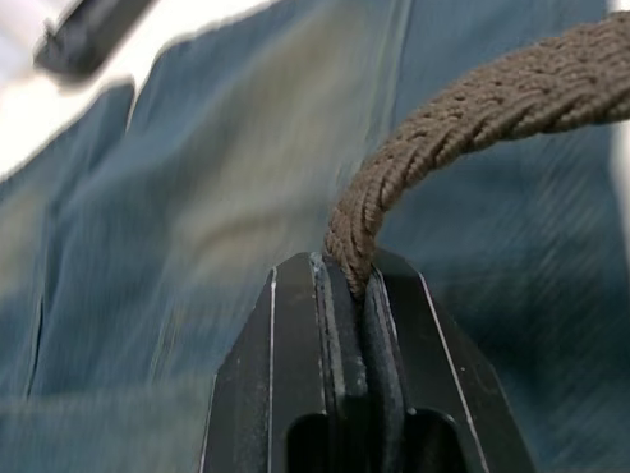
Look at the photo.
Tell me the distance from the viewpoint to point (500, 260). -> Somewhere near 0.127 m.
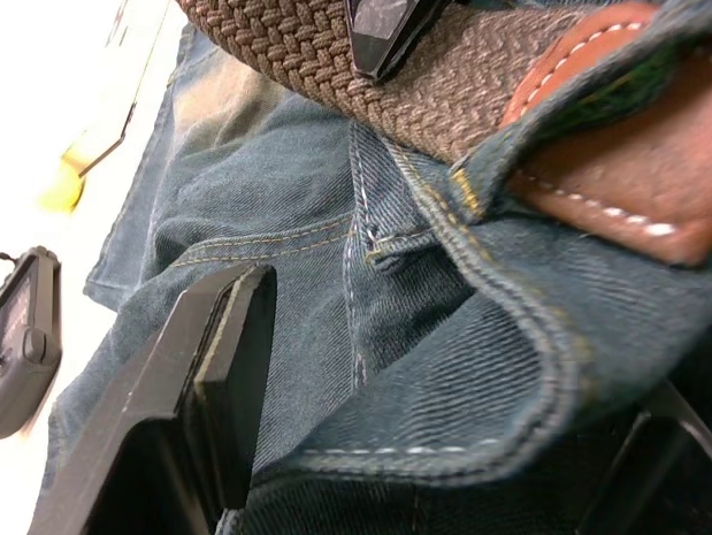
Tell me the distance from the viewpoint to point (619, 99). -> Somewhere near 0.062 m.
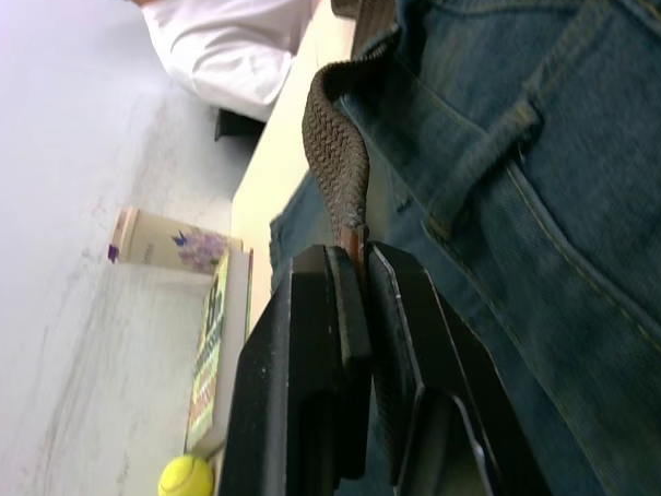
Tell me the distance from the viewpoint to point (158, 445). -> Somewhere near 0.561 m.
